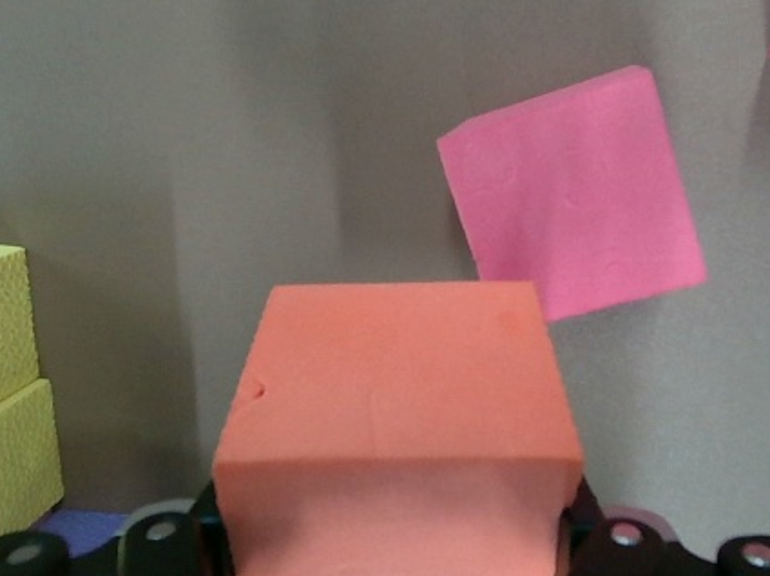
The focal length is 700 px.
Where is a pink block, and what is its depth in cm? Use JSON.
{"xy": [562, 176], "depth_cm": 18.8}
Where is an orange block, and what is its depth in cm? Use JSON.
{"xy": [397, 460], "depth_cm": 11.3}
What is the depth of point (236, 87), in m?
0.26
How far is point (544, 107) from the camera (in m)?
0.19
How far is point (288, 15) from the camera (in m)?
0.25
